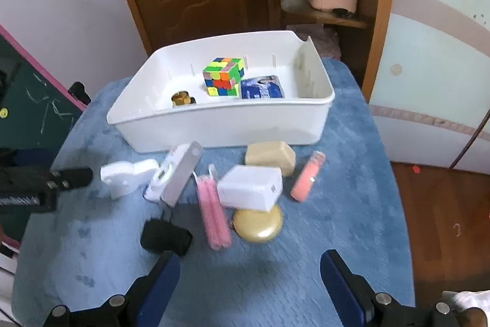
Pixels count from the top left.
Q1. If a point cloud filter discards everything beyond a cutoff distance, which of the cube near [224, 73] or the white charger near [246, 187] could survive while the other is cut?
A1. The white charger.

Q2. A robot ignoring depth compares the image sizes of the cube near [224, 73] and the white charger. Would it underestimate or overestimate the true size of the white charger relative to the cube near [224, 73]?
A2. Overestimate.

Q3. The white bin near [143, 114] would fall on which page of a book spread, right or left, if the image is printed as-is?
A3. Left.

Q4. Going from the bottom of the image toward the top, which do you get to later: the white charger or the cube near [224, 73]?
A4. The cube.

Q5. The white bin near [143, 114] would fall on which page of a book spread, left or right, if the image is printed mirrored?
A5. Right.

